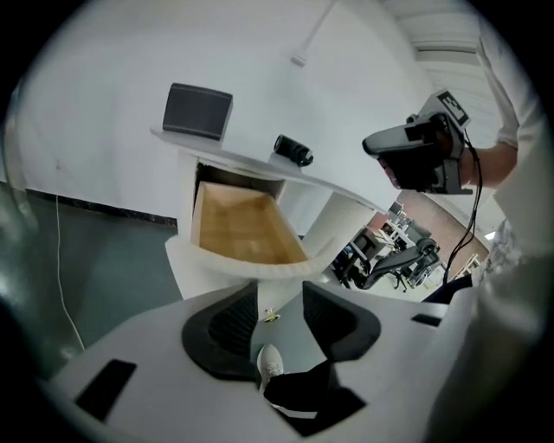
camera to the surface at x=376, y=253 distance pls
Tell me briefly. About 127.9 cm.
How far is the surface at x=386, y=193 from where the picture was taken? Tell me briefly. 128.0 cm.
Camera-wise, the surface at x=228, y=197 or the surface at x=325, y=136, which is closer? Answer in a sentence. That would be the surface at x=228, y=197.
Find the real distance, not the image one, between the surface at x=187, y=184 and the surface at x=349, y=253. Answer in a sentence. That's roughly 142.5 cm.
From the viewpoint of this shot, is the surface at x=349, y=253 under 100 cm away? no
